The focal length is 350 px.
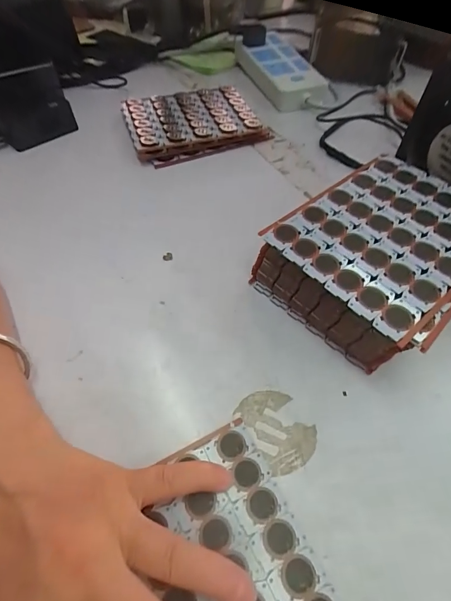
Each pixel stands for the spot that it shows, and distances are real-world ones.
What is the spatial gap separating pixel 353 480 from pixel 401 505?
0.030 m

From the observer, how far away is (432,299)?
21.5 centimetres

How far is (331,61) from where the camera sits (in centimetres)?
51.8

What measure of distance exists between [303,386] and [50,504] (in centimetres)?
16.3

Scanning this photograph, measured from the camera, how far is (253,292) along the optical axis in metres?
0.291

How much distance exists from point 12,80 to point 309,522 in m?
0.495

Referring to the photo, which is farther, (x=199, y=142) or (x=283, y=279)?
(x=199, y=142)

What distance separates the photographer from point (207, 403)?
0.785 ft

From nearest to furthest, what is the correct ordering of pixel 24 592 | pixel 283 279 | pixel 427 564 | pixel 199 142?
pixel 24 592, pixel 427 564, pixel 283 279, pixel 199 142

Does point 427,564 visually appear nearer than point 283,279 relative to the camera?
Yes

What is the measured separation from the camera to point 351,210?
0.260m

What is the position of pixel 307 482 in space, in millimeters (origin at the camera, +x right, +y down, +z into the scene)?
(49, 109, 209)

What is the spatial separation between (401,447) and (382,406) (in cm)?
2.7

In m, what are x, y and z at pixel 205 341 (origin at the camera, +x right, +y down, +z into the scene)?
(-0.015, 0.032, 0.268)

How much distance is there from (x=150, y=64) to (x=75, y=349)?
0.475 metres

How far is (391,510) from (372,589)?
0.135 ft

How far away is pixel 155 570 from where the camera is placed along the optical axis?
0.162 m

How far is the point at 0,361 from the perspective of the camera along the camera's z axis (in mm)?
202

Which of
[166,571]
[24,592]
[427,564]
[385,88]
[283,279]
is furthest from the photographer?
[385,88]

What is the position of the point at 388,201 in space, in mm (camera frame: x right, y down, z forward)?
(123, -75, 265)

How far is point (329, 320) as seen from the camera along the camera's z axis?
248mm

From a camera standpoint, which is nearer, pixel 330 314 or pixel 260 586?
pixel 260 586

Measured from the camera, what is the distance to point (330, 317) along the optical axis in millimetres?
245
